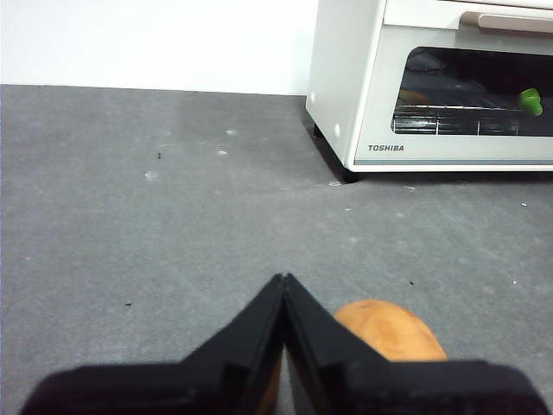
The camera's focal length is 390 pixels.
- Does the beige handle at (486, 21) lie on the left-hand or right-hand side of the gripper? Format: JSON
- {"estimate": "right"}
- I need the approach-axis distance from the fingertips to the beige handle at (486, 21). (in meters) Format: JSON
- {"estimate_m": 0.28}
